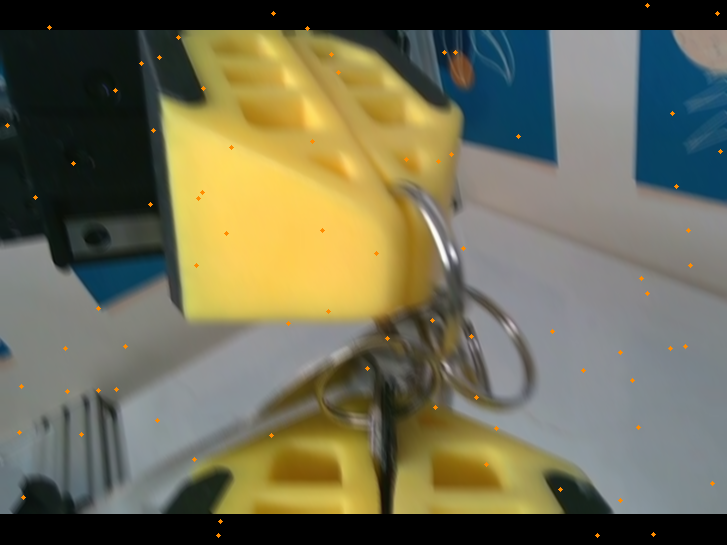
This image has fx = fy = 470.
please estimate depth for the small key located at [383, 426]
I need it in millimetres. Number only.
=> 72
